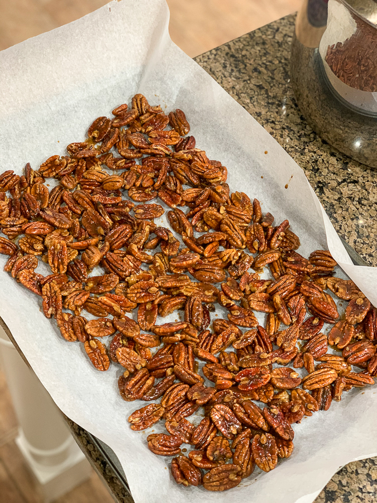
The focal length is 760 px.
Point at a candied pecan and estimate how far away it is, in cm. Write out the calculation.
Pixel: (244, 458)
Edges: (242, 439), (246, 478)
Size in the image = √((246 - 242)² + (478 - 439)²) = 39 px
True size ≈ 3.0 cm
Distance = focal length × true size / size in the image = 760 × 3.0 / 39 = 58.5 cm
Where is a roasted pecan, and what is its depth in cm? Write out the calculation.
Pixel: (265, 451)
Edges: (262, 433), (268, 471)
Size in the image = √((268 - 262)² + (471 - 433)²) = 38 px
True size ≈ 2.9 cm
Distance = focal length × true size / size in the image = 760 × 2.9 / 38 = 58.0 cm
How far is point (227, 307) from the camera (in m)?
0.651
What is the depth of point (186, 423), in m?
0.591
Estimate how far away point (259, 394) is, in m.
0.607
